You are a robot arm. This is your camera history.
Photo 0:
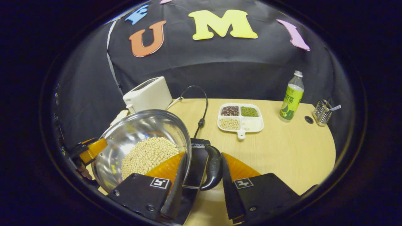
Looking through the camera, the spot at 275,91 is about 510 millimetres away.
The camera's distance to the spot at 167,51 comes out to 486 millimetres.
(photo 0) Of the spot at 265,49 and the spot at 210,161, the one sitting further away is the spot at 265,49.
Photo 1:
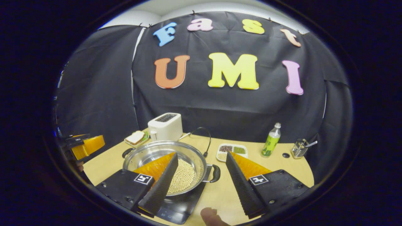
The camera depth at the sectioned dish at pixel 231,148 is 463 millimetres.
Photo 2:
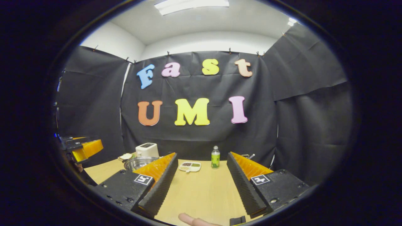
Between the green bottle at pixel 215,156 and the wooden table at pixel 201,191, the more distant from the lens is the green bottle.
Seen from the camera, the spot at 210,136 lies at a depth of 931 millimetres.
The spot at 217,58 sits 976 millimetres from the camera.
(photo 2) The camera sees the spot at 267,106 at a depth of 866 millimetres.
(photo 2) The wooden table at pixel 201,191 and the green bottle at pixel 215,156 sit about 300 millimetres from each other.
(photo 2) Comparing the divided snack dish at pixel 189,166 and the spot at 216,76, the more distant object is the spot at 216,76.
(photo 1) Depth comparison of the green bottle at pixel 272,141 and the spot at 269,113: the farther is the spot at 269,113.
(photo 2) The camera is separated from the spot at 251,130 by 908 millimetres.
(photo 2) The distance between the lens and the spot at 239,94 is 921 millimetres.
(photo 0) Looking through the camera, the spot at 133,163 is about 177 millimetres away.
